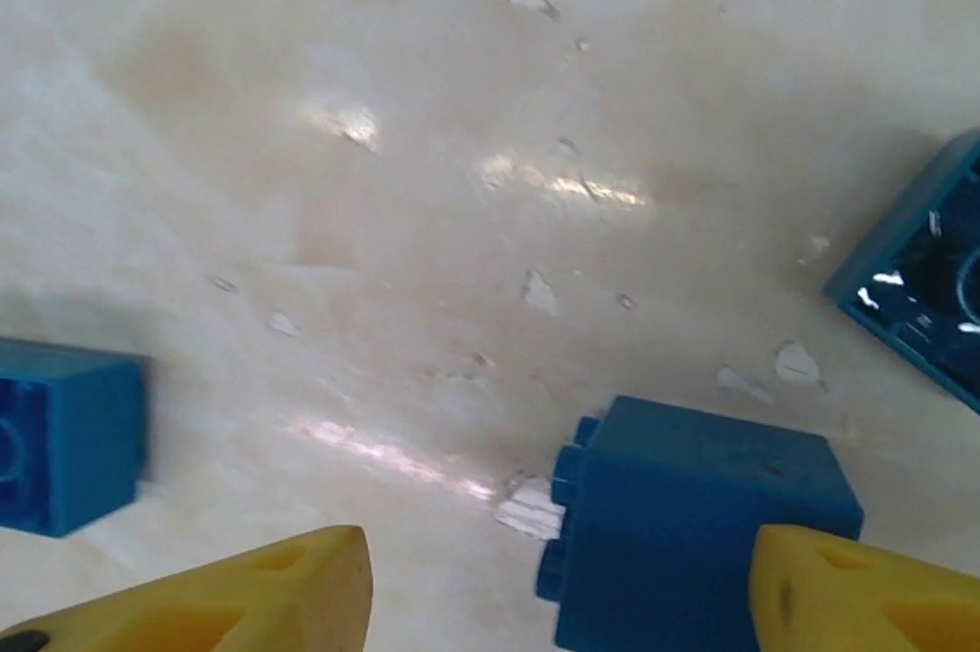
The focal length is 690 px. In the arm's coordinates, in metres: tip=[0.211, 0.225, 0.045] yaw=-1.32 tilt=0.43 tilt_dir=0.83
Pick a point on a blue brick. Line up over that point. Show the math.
Blue brick: at (698, 556)
Spot straight below the gripper: (574, 539)
Offset right in the image ≈ 0.018 m
Offset up in the image ≈ -0.001 m
Image right, in the arm's axes = (cos(yaw), sin(yaw)) = (cos(-1.32), sin(-1.32)) = (0.248, -0.969)
Image up, in the arm's axes = (-sin(yaw), cos(yaw)) = (0.969, 0.248)
Move = offset right × image right + offset up × image up = 0.018 × (0.248, -0.969) + (-0.001) × (0.969, 0.248) = (0.003, -0.018) m
Target = tip + move = (0.211, 0.225) + (0.003, -0.018) = (0.214, 0.207) m
Distance to move = √(0.003² + (-0.018)²) = 0.018 m
Lined up to begin with (within 0.02 m)? 0.018 < 0.02, so yes
